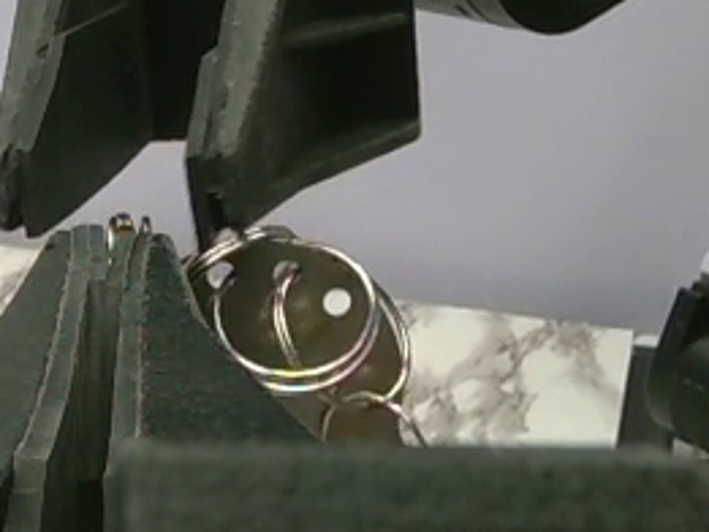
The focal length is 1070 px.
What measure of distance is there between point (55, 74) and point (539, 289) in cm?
72.2

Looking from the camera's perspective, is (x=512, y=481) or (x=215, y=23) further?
(x=215, y=23)

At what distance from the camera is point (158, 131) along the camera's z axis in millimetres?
228

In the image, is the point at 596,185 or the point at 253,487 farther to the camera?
the point at 596,185

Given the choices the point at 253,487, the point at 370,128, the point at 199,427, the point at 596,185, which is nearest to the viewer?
the point at 253,487

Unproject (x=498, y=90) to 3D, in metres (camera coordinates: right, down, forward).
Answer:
(0.105, -0.131, 0.810)

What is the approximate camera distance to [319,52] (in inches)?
7.65

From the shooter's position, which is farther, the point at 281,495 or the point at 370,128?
the point at 370,128

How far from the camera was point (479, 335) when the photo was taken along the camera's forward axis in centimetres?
80.4

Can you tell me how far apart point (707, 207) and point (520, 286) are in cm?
14.7

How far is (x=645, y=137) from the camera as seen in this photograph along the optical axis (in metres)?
0.796

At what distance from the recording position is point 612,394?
0.731 metres

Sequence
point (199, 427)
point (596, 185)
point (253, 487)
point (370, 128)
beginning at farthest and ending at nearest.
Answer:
point (596, 185) > point (370, 128) > point (199, 427) > point (253, 487)

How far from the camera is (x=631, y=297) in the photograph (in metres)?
0.847

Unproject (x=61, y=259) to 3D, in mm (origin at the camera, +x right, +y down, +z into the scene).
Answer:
(-36, -1, 128)

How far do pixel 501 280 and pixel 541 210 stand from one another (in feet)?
0.221

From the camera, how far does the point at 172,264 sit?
0.130 meters

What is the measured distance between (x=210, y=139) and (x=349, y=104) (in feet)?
0.214

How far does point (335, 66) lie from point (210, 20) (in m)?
0.032

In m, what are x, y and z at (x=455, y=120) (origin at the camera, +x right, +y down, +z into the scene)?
(0.074, -0.111, 0.827)

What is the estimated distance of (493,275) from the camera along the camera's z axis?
86.9 centimetres

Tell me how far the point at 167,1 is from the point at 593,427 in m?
0.532

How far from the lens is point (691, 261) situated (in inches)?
32.48
